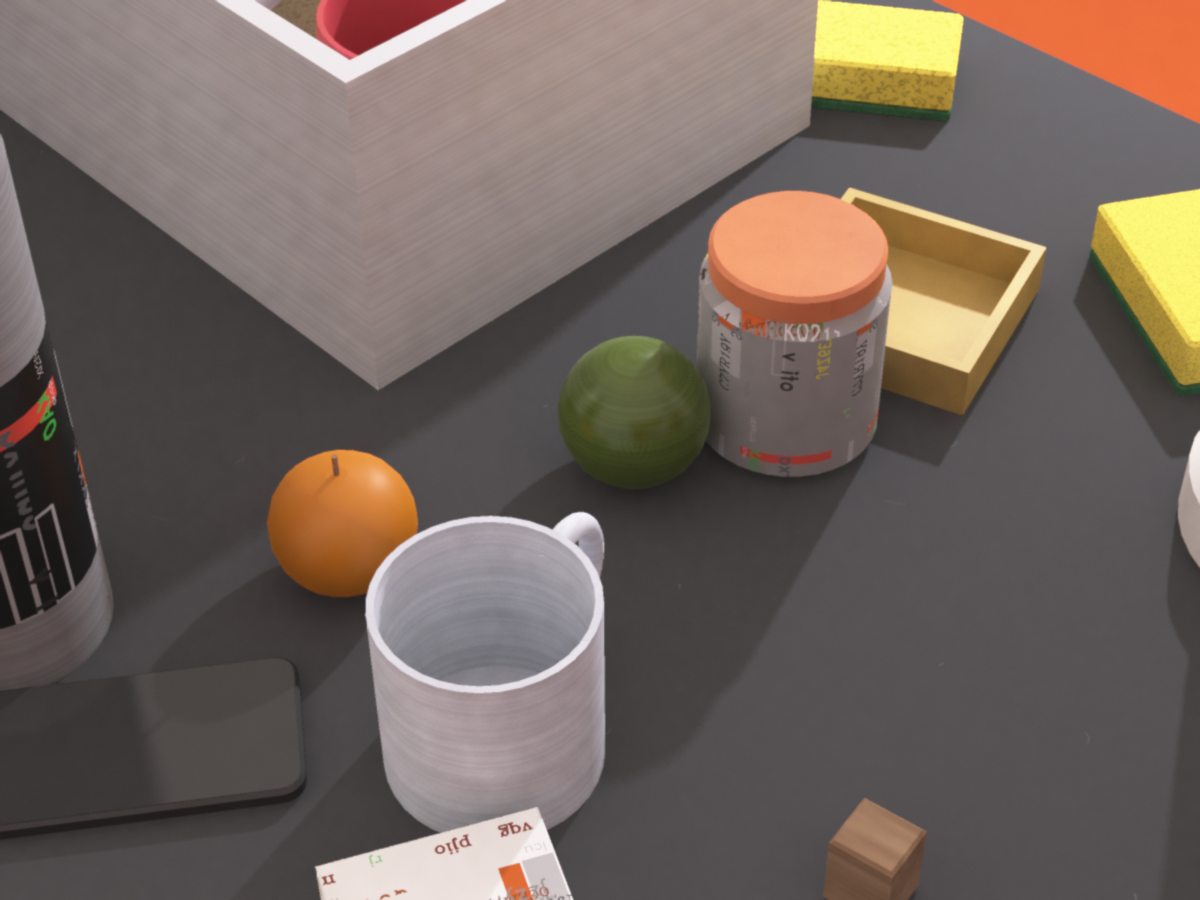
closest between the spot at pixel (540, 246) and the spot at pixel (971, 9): spot at pixel (540, 246)
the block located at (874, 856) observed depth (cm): 77
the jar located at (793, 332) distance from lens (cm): 90
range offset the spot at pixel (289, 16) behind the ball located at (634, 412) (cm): 26
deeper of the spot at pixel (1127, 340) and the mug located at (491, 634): spot at pixel (1127, 340)
